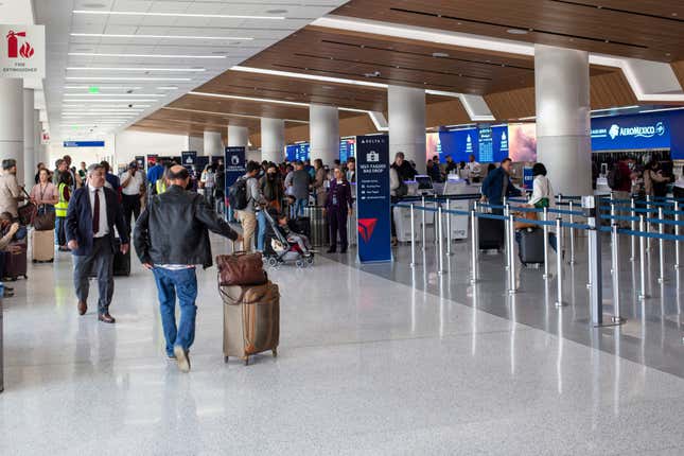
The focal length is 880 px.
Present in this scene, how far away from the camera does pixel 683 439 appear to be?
5.03 metres

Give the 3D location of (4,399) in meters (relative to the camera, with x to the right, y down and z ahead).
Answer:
(-2.41, 1.22, 6.30)

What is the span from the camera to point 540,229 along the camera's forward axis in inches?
475

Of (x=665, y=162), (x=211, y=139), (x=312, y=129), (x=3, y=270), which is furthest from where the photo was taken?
(x=211, y=139)

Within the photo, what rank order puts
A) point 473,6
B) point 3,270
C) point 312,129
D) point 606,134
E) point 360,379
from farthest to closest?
point 312,129 → point 606,134 → point 473,6 → point 3,270 → point 360,379

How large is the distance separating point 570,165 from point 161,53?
9.76 m

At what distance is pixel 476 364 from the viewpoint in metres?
7.09

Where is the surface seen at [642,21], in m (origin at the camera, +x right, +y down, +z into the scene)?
(5.47, -3.76, 16.08)

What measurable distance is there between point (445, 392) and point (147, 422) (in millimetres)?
2059

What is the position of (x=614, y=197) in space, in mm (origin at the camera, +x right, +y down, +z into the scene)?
(7045, -781, 22797)

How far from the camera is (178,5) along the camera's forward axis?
14.8 metres

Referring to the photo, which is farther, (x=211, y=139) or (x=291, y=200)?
(x=211, y=139)

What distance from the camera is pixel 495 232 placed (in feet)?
50.3

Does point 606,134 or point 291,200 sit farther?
point 606,134

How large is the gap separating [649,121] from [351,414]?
25775 millimetres

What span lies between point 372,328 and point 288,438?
3.65 meters

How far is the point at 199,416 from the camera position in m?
5.77

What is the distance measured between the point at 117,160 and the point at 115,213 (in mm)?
63469

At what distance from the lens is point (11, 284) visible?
42.0 ft

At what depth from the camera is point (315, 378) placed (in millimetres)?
6785

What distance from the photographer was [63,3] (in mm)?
14125

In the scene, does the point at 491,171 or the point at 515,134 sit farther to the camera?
the point at 515,134

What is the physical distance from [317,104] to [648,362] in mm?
30932
